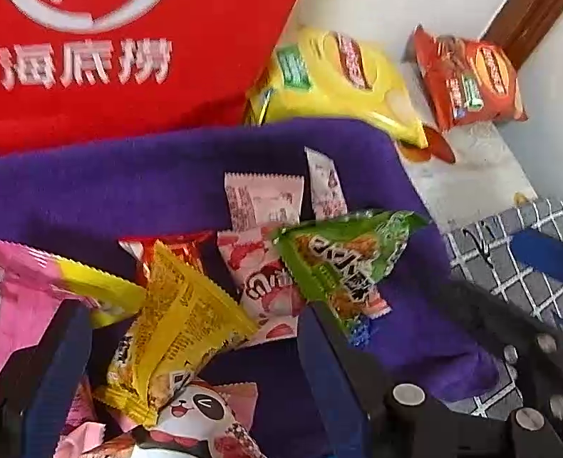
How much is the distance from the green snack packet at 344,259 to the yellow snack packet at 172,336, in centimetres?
10.2

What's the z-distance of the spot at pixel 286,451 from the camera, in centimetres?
20.9

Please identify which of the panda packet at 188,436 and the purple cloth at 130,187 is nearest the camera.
panda packet

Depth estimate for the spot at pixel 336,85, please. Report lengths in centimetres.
35.2

